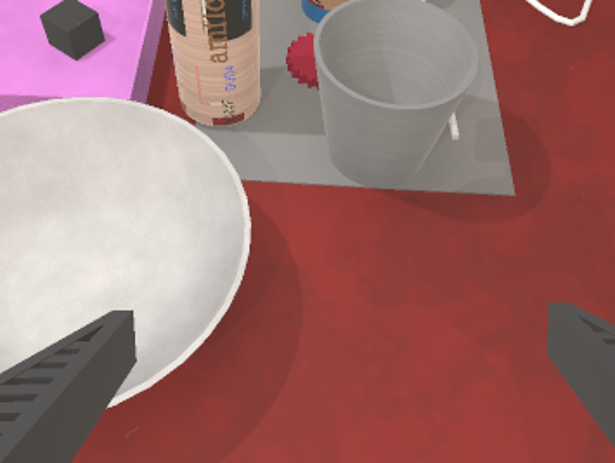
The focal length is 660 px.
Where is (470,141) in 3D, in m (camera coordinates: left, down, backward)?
(-0.110, -0.061, -0.439)

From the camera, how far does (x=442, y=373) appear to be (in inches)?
13.96

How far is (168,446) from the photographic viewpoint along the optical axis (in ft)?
1.086

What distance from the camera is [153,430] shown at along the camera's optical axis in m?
0.334

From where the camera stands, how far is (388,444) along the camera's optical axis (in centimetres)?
33.5

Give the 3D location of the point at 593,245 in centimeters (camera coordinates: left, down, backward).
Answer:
(-17.6, 0.8, -40.1)

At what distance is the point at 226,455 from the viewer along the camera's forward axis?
12.98 inches

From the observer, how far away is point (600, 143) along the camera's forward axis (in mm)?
445

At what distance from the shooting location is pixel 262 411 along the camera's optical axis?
0.341 m

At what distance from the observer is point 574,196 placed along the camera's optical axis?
1.376 ft
